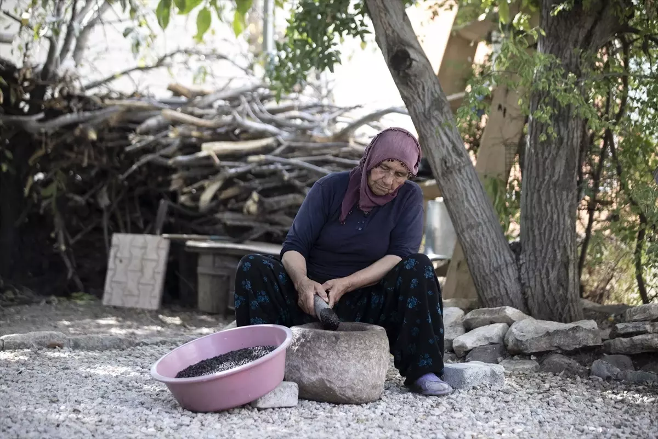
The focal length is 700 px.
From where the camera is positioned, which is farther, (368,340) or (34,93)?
(34,93)

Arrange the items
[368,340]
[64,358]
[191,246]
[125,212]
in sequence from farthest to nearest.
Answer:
1. [125,212]
2. [191,246]
3. [64,358]
4. [368,340]

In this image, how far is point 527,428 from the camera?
104 inches

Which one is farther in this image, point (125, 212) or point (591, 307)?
point (125, 212)

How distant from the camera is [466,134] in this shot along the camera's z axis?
18.2ft

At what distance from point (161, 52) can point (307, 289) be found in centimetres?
1035

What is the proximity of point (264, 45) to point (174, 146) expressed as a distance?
9.92 feet

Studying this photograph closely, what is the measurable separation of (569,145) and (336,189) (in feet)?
5.08

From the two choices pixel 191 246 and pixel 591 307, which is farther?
pixel 191 246

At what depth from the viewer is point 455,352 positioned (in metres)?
3.95

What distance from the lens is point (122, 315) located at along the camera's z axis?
20.0 ft

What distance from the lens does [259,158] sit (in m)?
6.07

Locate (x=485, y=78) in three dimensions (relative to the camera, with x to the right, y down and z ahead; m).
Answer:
(0.85, -0.76, 3.79)

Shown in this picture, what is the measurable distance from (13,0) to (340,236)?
5804 mm

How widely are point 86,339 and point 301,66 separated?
2314mm

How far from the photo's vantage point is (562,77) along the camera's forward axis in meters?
4.05

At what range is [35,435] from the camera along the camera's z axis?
224 centimetres

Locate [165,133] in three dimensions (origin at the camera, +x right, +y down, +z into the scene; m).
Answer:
(-1.54, -0.81, 6.59)

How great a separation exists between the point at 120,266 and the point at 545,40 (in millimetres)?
4237

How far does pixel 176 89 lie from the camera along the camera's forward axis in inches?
278

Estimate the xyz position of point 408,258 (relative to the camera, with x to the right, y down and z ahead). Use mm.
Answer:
(356, 173, 3121)

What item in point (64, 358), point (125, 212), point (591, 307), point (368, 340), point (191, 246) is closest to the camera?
point (368, 340)

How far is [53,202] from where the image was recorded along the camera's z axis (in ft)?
22.2
